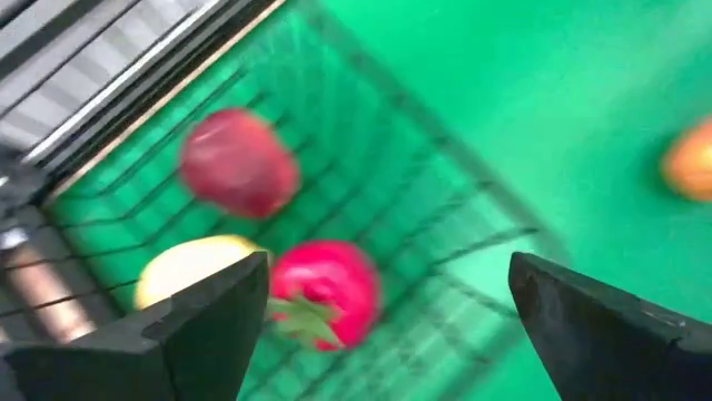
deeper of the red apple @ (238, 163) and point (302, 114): Point (302, 114)
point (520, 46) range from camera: 290 millimetres
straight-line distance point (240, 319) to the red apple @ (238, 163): 156 millimetres
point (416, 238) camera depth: 274 millimetres
